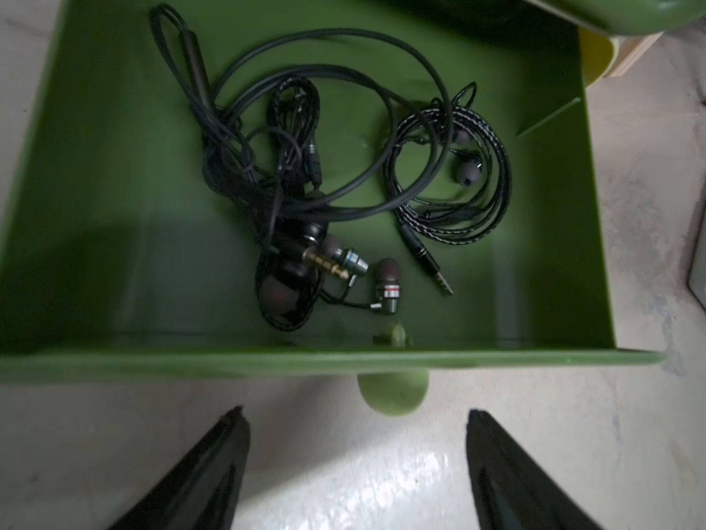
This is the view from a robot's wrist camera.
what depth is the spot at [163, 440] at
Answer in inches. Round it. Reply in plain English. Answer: Somewhere near 4 in.
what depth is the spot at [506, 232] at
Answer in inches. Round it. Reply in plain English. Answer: Somewhere near 6 in.
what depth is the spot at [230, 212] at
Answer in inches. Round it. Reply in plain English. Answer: Somewhere near 5 in.
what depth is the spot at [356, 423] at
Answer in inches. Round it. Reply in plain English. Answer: Somewhere near 5 in.
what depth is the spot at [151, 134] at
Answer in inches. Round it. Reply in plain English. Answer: Somewhere near 4 in.
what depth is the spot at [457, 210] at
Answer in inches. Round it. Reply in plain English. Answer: Somewhere near 6 in.
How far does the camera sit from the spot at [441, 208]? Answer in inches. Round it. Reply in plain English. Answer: 6 in from the camera.
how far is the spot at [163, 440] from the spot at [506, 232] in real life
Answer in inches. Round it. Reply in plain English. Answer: roughly 7 in
